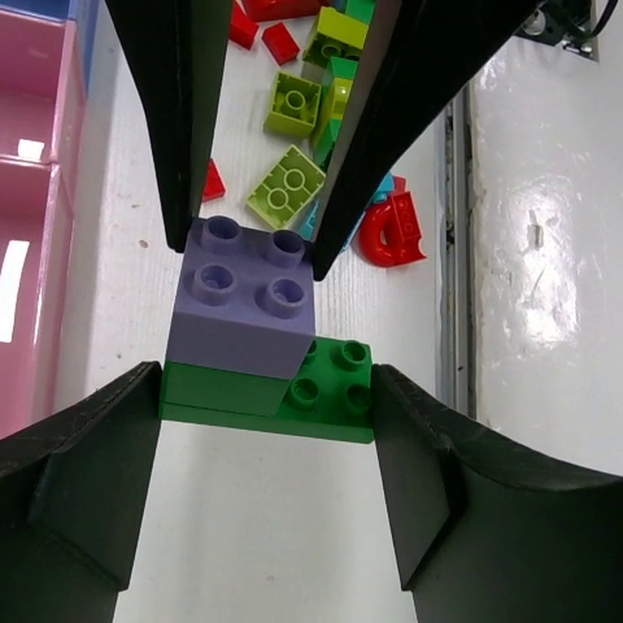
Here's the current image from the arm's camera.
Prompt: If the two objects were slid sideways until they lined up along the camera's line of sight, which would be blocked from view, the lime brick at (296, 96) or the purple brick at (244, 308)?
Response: the lime brick

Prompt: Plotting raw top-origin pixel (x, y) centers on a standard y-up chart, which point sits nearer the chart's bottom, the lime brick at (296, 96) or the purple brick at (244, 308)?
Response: the lime brick

